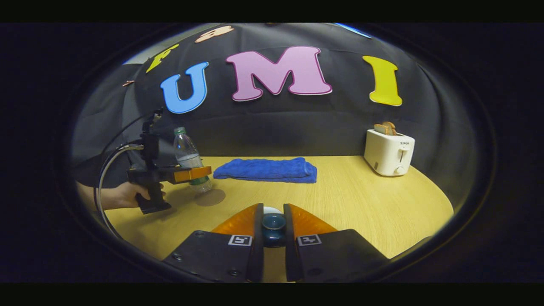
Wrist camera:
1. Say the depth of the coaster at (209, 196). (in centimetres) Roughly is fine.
about 38 cm
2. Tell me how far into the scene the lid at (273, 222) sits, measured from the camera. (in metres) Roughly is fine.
about 0.11 m
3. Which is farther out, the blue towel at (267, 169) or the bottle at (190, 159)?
the blue towel
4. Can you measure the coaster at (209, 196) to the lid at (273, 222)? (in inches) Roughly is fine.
about 13 in
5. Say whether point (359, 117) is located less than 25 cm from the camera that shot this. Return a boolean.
false
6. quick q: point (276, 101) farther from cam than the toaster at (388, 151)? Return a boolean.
true
